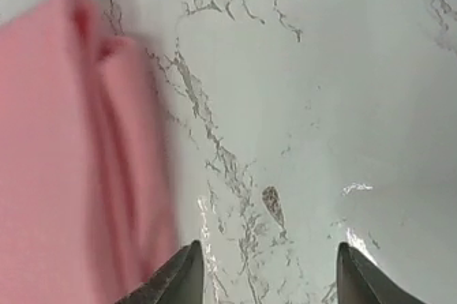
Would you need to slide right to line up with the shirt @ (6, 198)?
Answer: No.
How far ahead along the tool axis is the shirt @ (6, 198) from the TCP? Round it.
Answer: Roughly 8 cm.
